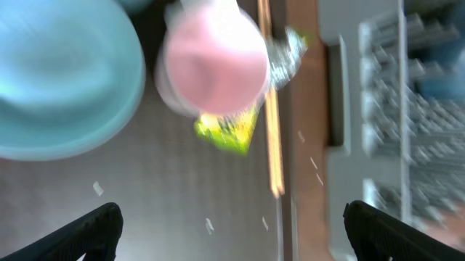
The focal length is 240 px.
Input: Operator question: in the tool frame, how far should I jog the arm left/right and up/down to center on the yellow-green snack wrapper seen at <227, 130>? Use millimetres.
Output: To center the yellow-green snack wrapper seen at <227, 130> on the tool axis, the gripper moves 7 millimetres to the left and 36 millimetres down.
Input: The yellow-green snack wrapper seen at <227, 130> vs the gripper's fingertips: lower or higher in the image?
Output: In the image, the yellow-green snack wrapper seen at <227, 130> appears higher than the gripper's fingertips.
